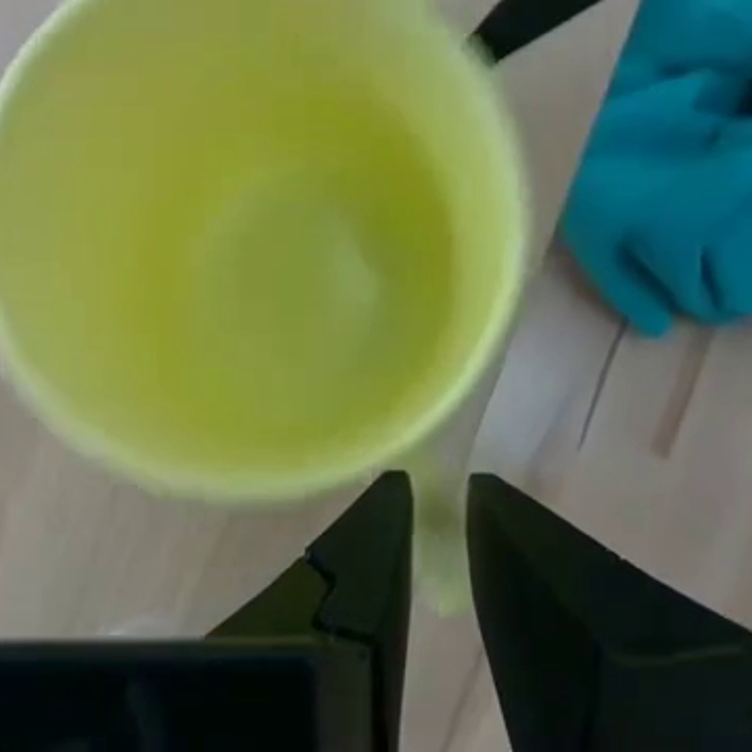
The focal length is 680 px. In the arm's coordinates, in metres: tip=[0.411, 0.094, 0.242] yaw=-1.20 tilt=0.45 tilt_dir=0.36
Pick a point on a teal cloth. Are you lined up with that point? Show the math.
Teal cloth: pixel (713, 176)
Spot straight below the gripper: (412, 478)
Error right in the image ≈ 0.131 m
Error up in the image ≈ 0.122 m
Image right, in the arm's axes = (cos(yaw), sin(yaw)) = (cos(-1.20), sin(-1.20)) = (0.362, -0.932)
Image up, in the arm's axes = (-sin(yaw), cos(yaw)) = (0.932, 0.362)
Move = error right × image right + error up × image up = 0.131 × (0.362, -0.932) + 0.122 × (0.932, 0.362) = (0.161, -0.078) m
Target = tip + move = (0.411, 0.094) + (0.161, -0.078) = (0.572, 0.016) m
Length of the move = √(0.161² + (-0.078)²) = 0.179 m
Lined up (within 0.02 m)? 0.179 ≥ 0.02, so no
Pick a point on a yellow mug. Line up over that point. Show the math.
Yellow mug: pixel (249, 212)
Spot straight below the gripper: (412, 478)
Error right in the image ≈ -0.040 m
Error up in the image ≈ 0.065 m
Image right, in the arm's axes = (cos(yaw), sin(yaw)) = (cos(-1.20), sin(-1.20)) = (0.362, -0.932)
Image up, in the arm's axes = (-sin(yaw), cos(yaw)) = (0.932, 0.362)
Move = error right × image right + error up × image up = -0.040 × (0.362, -0.932) + 0.065 × (0.932, 0.362) = (0.046, 0.061) m
Target = tip + move = (0.411, 0.094) + (0.046, 0.061) = (0.457, 0.155) m
Length of the move = √(0.046² + 0.061²) = 0.076 m
Lined up before the move (within 0.02 m)? 0.076 ≥ 0.02, so no
